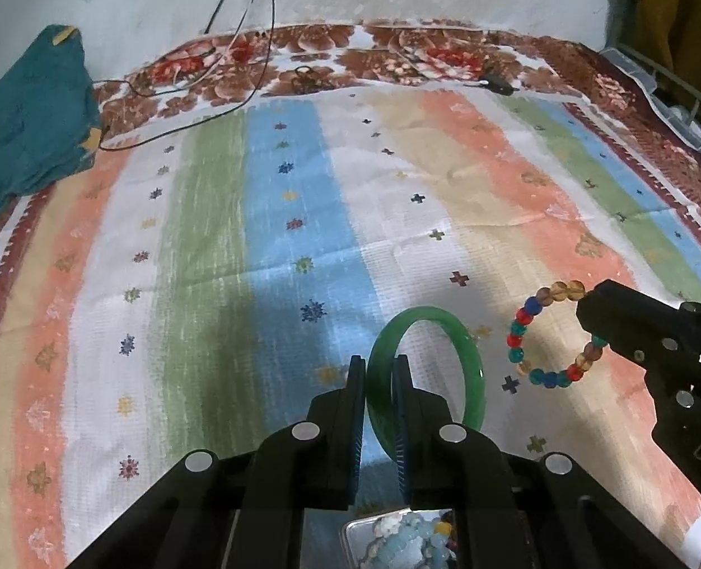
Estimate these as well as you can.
Of pixel column 132, row 443 and pixel column 660, row 376, the one nearer the lens is pixel column 660, row 376.
The camera sees pixel column 402, row 156 at a depth of 18 inches.
Pixel column 164, row 314 has a depth from the camera of 12 inches.
